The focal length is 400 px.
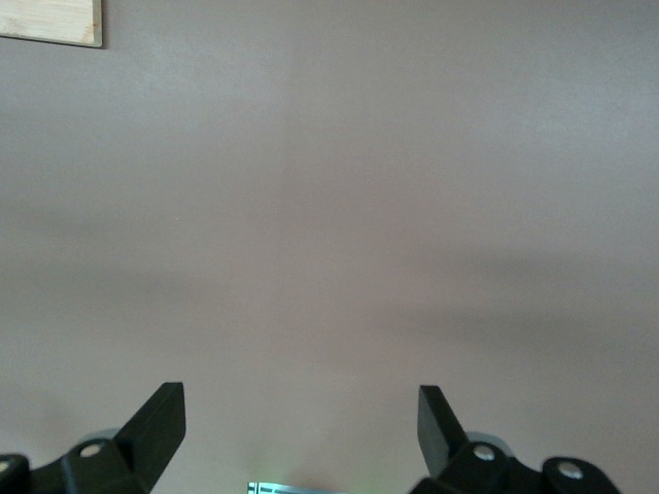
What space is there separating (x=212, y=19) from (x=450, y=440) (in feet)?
1.708

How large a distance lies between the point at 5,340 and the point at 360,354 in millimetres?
538

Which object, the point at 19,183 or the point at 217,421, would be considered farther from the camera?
the point at 217,421

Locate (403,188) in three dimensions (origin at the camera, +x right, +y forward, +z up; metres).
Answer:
(0.091, 0.513, 0.077)

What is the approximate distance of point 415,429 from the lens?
1.970ft

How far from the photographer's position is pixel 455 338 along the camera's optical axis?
0.560 metres

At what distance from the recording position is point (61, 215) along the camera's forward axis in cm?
54.6

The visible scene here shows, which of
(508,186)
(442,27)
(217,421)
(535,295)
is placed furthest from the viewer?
(217,421)

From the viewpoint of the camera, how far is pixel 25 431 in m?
0.640

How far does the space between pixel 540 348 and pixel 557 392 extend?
0.078 meters

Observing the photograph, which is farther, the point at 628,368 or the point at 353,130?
the point at 628,368

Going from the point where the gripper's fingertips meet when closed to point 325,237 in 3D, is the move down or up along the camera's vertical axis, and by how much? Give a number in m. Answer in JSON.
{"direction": "up", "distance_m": 0.075}

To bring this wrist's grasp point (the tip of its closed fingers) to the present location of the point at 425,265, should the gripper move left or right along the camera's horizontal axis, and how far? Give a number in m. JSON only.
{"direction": "right", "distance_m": 0.137}

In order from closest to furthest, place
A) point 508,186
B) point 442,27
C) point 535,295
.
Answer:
point 442,27 → point 508,186 → point 535,295

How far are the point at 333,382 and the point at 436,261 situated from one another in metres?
0.233

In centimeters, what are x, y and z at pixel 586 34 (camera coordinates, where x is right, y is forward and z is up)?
(29.4, 45.7, 24.8)

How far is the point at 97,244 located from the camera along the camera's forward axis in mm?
554

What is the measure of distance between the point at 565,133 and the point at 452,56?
16.9cm

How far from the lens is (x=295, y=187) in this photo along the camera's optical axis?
0.520 meters

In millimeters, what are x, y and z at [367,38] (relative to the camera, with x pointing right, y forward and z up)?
(42, 471, 250)

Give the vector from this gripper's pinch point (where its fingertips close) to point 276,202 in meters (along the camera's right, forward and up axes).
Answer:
(-0.062, 0.362, 0.121)

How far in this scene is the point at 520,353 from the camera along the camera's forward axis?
1.839 feet

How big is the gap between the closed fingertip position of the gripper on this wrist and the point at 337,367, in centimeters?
43.4

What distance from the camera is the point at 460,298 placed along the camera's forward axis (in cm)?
54.5

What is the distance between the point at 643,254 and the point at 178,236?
2.029 feet

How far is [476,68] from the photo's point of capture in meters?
0.472

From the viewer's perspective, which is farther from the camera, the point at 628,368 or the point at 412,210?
the point at 628,368
